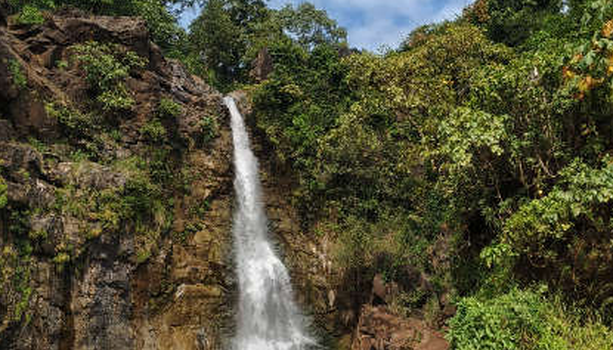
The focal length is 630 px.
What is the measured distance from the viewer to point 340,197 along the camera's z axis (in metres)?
27.3

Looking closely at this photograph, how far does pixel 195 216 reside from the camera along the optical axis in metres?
25.3

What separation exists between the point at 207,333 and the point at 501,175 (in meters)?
14.4

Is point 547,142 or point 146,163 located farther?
point 146,163

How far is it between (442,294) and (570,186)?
39.7 feet

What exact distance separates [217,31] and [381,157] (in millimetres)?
20510

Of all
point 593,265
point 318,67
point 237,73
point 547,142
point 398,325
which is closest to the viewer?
point 593,265

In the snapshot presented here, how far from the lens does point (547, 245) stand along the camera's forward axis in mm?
9349

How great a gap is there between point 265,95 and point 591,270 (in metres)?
22.5

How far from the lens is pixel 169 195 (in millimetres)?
25012

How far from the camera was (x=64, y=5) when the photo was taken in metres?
32.7

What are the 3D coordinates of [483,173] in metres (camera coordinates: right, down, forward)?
(3.19, -0.03, 11.03)

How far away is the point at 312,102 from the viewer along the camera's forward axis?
100 ft

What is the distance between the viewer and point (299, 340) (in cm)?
2309

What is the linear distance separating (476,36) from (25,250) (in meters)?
17.6

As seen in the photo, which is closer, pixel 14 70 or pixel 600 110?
pixel 600 110

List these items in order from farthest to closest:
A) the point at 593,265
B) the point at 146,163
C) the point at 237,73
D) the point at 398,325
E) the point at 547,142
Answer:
the point at 237,73, the point at 146,163, the point at 398,325, the point at 547,142, the point at 593,265

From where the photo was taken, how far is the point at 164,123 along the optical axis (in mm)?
26896

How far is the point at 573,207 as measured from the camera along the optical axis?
8834 mm

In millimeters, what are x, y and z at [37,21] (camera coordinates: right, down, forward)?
(-10620, -6112, 26843)

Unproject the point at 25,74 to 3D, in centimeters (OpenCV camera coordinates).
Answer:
(-993, -357, 2403)

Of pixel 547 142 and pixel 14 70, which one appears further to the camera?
pixel 14 70

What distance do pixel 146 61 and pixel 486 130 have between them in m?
20.1
